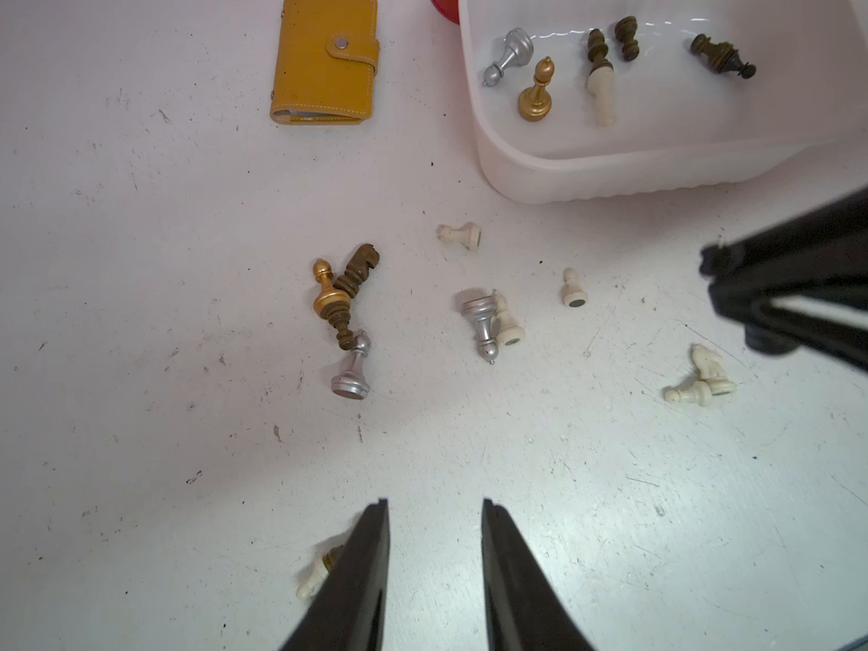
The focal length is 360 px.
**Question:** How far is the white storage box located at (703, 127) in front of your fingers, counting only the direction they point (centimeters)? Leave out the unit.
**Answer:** 25.0

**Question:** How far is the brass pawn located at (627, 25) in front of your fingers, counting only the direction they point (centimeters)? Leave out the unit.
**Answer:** 28.8

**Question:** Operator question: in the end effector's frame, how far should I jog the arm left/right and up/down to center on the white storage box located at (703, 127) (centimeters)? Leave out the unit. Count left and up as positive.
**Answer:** [-20.9, 8.5]

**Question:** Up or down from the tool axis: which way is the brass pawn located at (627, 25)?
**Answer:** up

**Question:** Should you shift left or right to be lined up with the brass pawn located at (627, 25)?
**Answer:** right

